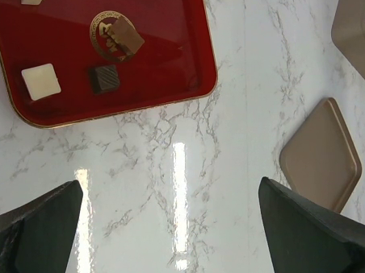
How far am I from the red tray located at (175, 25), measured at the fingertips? 0.288 meters
